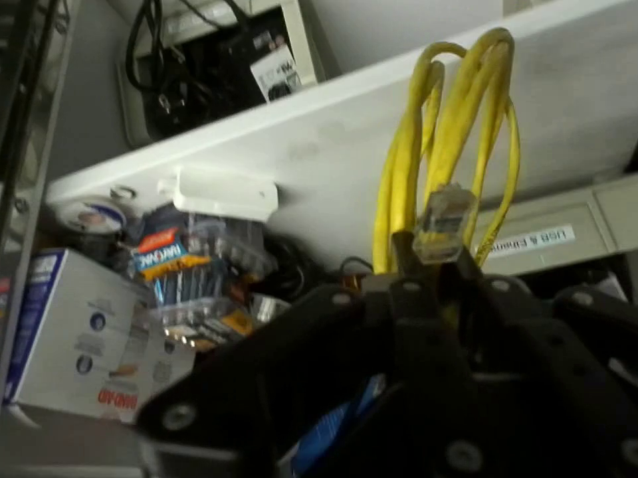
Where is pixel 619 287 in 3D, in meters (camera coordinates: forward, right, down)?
(0.396, 0.251, 0.040)

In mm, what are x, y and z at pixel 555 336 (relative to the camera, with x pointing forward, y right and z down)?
(97, 48, 20)

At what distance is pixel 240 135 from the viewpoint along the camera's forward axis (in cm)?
33.4

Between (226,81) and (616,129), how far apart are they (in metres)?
0.383

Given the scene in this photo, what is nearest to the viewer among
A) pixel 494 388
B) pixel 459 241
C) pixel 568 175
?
pixel 494 388

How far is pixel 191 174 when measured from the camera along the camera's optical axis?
36.1 cm

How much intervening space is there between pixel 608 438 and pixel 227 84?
0.529m

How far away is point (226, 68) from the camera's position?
540 mm

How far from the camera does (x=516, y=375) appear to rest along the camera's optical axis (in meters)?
0.096

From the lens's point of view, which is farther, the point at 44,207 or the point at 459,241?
the point at 44,207

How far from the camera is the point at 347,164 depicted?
1.228 feet

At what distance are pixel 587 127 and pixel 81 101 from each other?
457mm

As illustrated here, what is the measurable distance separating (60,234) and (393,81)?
298mm

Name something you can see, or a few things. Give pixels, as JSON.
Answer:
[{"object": "cable", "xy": [407, 159]}]

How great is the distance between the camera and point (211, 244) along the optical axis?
0.378 m

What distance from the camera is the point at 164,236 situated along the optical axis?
1.264ft

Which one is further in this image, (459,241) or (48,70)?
(48,70)

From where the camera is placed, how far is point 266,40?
52.5 cm
